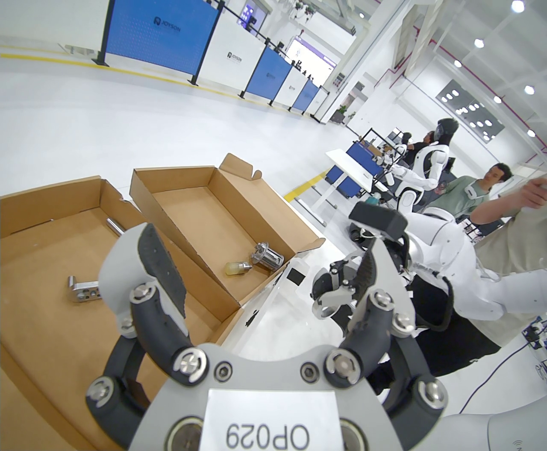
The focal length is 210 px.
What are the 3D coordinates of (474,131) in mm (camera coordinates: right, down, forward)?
(5878, -2790, 5283)

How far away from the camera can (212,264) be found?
16.04 inches

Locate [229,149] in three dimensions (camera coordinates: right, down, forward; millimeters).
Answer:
(-421, -930, 2339)

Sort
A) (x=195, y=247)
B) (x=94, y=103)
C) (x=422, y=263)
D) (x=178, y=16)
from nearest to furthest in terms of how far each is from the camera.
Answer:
(x=422, y=263), (x=195, y=247), (x=94, y=103), (x=178, y=16)

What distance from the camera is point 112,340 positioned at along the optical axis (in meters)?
0.24

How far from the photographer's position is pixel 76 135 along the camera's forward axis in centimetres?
127.2

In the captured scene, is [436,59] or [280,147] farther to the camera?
[436,59]

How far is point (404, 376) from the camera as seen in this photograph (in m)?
0.07

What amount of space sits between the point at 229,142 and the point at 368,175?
1.73 metres

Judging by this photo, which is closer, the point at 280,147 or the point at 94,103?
the point at 94,103

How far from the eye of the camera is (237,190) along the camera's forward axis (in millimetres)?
523

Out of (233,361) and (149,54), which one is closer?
(233,361)

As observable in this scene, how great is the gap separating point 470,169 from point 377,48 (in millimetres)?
4153

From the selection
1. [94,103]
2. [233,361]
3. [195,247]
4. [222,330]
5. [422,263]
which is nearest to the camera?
[233,361]

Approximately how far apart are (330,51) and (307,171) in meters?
4.83

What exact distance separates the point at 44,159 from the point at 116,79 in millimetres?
1574

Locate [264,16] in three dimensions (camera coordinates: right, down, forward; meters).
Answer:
(-0.040, -5.014, 4.465)

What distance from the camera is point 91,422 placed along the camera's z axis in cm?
18.6

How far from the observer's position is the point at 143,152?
152.3 cm

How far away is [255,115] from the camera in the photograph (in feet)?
12.77

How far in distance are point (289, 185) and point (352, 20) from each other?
6.11m

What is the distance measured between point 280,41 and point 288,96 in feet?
5.47

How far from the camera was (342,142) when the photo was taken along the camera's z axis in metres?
5.86
